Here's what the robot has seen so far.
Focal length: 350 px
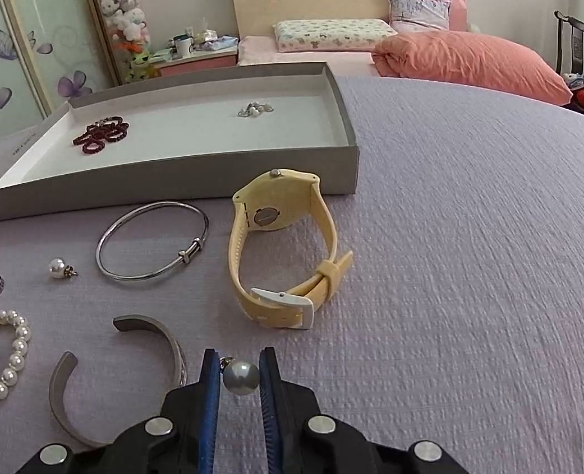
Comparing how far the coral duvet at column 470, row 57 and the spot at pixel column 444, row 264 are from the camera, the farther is the coral duvet at column 470, row 57.
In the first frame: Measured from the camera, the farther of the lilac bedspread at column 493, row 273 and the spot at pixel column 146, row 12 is the spot at pixel column 146, row 12.
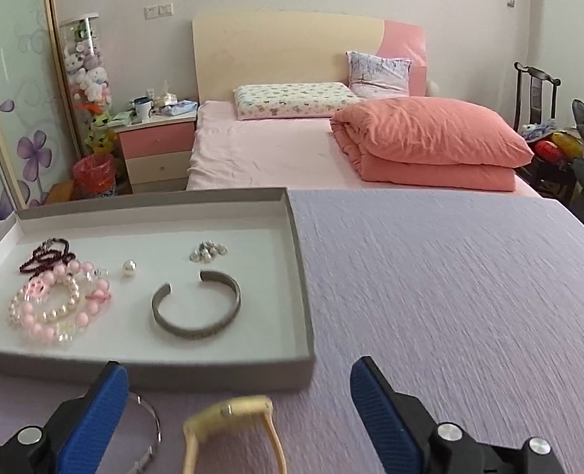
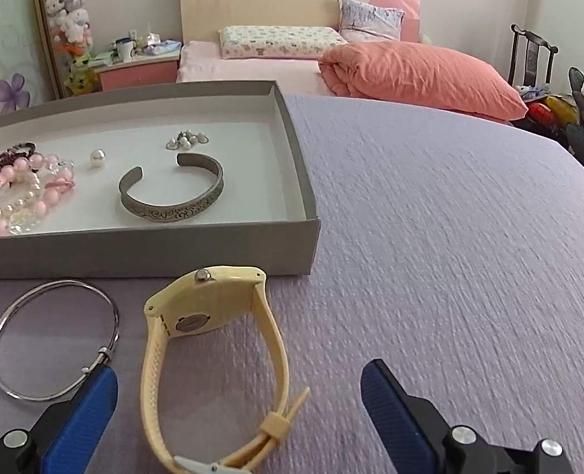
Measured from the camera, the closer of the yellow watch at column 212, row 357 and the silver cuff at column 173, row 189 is the yellow watch.
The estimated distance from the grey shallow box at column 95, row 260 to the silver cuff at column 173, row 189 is 8.3 centimeters.
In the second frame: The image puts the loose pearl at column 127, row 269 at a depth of 27.3 centimeters.
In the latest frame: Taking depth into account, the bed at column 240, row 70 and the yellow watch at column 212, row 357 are 147.2 centimeters apart.
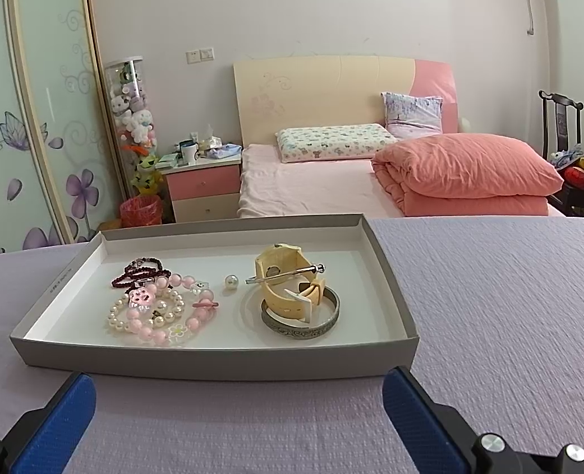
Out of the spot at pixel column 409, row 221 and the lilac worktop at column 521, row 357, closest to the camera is the lilac worktop at column 521, row 357.
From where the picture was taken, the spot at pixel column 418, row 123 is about 203.6 centimeters away.
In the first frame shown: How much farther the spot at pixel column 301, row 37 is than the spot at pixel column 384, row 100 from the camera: 120.6 centimeters.
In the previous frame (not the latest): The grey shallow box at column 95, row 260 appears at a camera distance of 14.3 centimeters.
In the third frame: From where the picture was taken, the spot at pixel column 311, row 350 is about 14.1 centimeters away.
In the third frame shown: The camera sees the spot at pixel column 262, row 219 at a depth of 19.7 centimeters.
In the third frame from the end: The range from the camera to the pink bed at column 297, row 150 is 135.1 centimeters.
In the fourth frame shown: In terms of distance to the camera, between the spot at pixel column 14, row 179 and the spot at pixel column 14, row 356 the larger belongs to the spot at pixel column 14, row 179.
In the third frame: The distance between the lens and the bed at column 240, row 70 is 137.2 centimeters.
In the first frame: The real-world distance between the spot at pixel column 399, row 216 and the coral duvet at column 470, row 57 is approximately 108.0 centimeters.
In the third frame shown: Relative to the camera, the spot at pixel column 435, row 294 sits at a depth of 17.1 centimeters.
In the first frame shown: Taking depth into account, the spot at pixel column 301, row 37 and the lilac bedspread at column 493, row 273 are 172.4 centimeters apart.
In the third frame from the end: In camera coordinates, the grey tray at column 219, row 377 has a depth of 17.8 centimeters.
